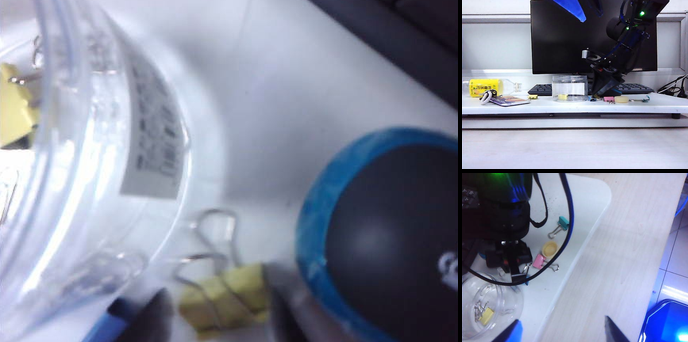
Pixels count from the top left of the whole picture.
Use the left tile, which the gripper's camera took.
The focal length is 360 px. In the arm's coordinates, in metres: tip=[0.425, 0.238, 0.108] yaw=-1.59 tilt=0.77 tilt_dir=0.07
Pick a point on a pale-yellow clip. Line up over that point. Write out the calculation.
Pale-yellow clip: at (224, 296)
Where the gripper would land: (231, 283)
Offset right in the picture ≈ -0.002 m
Offset up in the picture ≈ -0.004 m
Picture right, in the arm's axes = (cos(yaw), sin(yaw)) = (cos(-1.59), sin(-1.59)) = (-0.019, -1.000)
Picture up, in the arm's axes = (-sin(yaw), cos(yaw)) = (1.000, -0.019)
Move = offset right * picture right + offset up * picture up = -0.002 * (-0.019, -1.000) + (-0.004) * (1.000, -0.019) = (-0.004, 0.002) m
New position = tip + move = (0.425, 0.238) + (-0.004, 0.002) = (0.421, 0.240) m
Distance to move = sqrt((-0.004)^2 + 0.002^2) = 0.004 m
Lined up to begin with (within 0.02 m)? 0.004 < 0.02, so yes
